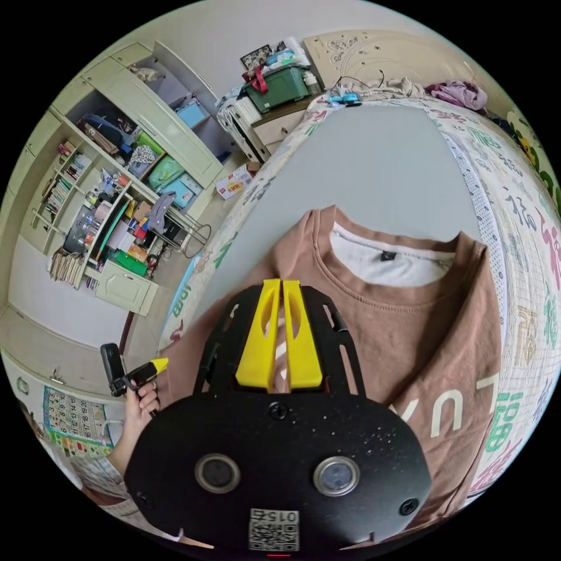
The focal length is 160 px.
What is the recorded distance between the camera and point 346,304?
0.872 feet

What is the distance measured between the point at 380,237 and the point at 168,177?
9.911 feet

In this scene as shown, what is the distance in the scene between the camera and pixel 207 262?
1.929 feet

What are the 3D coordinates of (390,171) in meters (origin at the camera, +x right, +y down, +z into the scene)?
(0.314, -0.325, 0.344)

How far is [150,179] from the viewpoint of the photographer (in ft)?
5.789

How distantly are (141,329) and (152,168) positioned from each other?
8.647 feet

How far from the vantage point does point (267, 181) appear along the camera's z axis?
624 millimetres

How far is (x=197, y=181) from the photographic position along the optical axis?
88.97 inches

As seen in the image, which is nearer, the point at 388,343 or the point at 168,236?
the point at 388,343

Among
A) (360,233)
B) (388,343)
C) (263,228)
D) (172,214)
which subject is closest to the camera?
(388,343)

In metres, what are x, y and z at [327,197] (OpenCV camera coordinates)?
(0.129, -0.240, 0.408)

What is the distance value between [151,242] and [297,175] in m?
3.097

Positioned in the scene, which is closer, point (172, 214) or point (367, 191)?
point (367, 191)

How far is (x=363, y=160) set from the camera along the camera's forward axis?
40.7 cm

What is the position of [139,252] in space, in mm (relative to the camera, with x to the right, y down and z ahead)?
(-2435, -554, 2169)

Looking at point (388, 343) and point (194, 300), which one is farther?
point (194, 300)

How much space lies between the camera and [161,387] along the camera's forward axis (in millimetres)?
356

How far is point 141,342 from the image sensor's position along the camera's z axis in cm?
200.8

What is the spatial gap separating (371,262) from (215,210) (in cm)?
262.3

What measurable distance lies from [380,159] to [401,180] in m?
0.134

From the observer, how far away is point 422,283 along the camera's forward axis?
221mm

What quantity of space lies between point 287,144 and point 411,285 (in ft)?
3.188

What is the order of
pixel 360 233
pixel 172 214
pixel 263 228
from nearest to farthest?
pixel 360 233, pixel 263 228, pixel 172 214
